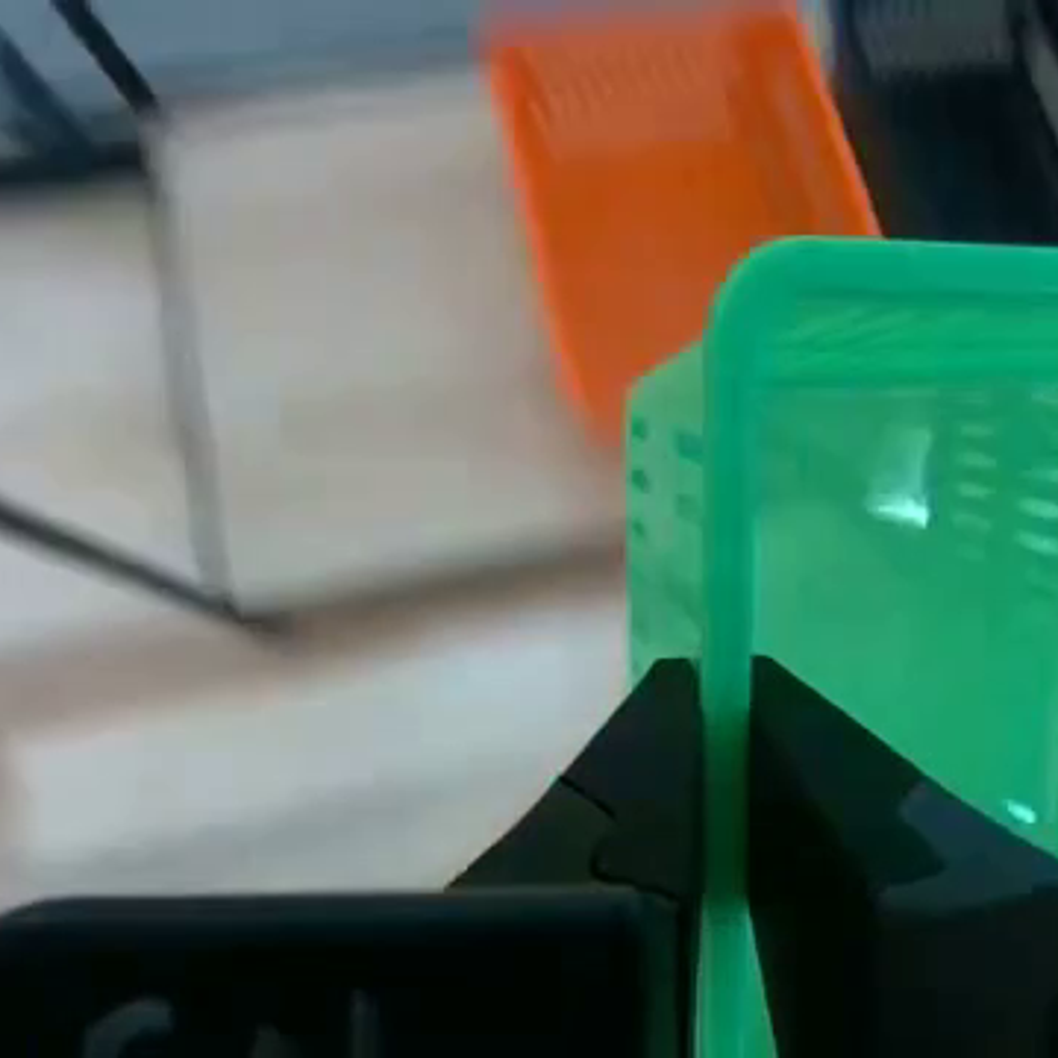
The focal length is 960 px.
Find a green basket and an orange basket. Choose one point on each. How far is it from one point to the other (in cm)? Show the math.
Green basket: at (1056, 486), depth: about 16.8 cm
Orange basket: at (683, 163), depth: about 38.0 cm
Gap across the image: about 15.0 cm
Depth gap = 38.0 - 16.8 = 21.2 cm
Total distance = sqrt(gap across the image^2 + depth gap^2) = sqrt(15.0^2 + 21.2^2) = 26.0 cm
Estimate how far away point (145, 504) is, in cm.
36.9
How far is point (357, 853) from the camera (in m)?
0.34
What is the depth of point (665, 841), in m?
0.07
